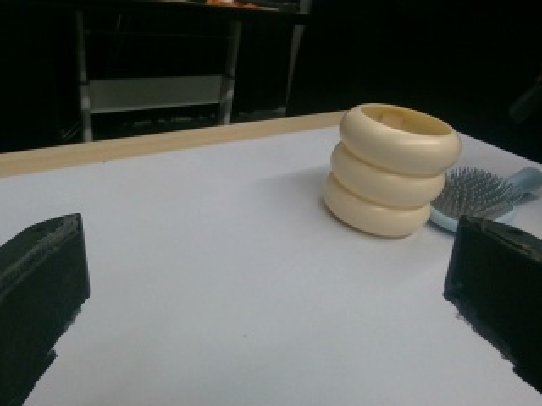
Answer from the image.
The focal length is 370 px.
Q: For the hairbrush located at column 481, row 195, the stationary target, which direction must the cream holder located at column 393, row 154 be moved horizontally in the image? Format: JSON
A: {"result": "right"}
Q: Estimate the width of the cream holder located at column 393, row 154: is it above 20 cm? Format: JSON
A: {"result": false}
